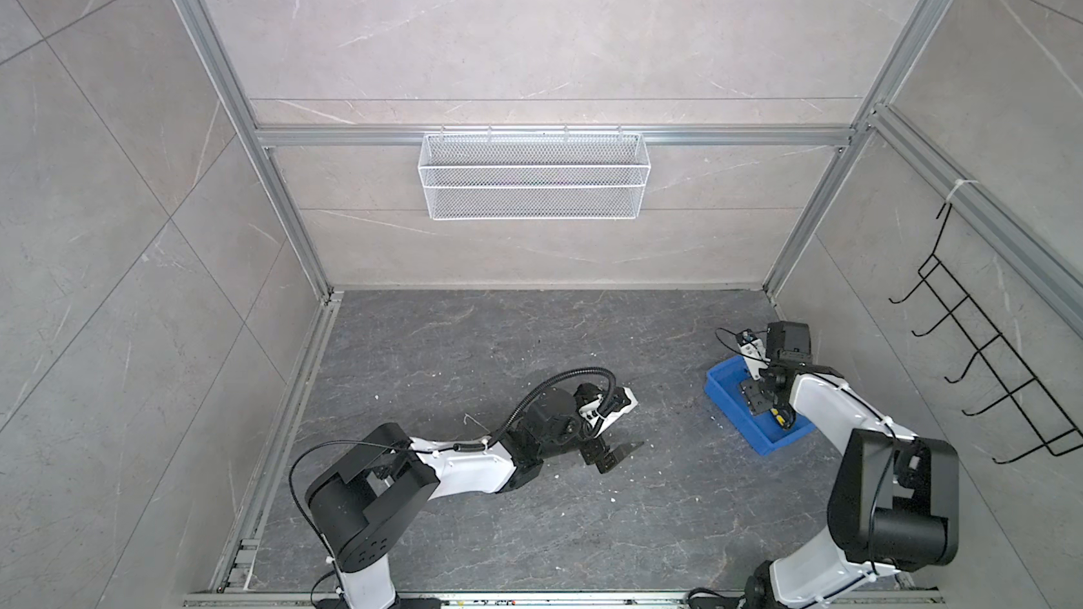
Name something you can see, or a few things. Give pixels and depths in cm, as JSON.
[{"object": "white wire mesh basket", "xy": [457, 184], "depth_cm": 95.9}, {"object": "black wire hook rack", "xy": [1060, 433], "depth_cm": 58.9}]
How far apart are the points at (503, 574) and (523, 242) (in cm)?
73.0
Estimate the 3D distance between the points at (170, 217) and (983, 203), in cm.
122.6
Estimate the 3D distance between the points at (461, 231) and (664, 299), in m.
0.544
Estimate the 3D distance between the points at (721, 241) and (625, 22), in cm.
57.8
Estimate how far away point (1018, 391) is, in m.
0.647
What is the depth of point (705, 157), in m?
0.996
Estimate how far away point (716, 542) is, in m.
0.836
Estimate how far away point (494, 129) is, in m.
0.927
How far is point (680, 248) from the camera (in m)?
1.187
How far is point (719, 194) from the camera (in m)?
1.065
